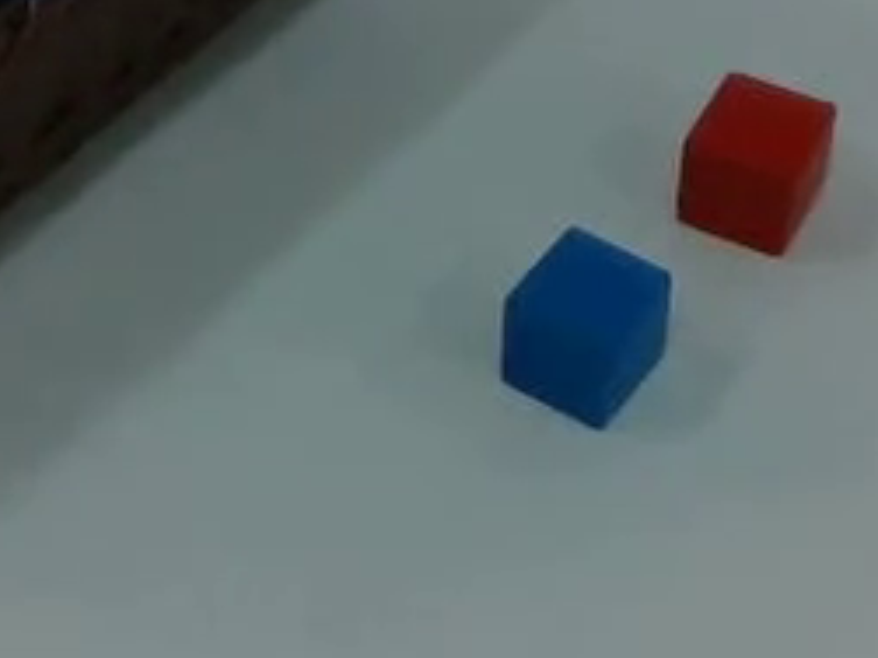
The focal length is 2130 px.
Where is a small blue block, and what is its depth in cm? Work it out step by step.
Pixel: (585, 330)
Endpoints: (546, 403), (625, 247)
Apparent size = sqrt((625 - 546)^2 + (403 - 247)^2) = 175 px
Real size: about 4.1 cm
Depth = focal length * real size / apparent size = 2130 * 4.1 / 175 = 49.9 cm
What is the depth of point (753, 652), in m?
0.456
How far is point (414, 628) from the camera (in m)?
0.463
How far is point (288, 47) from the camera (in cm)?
59.0
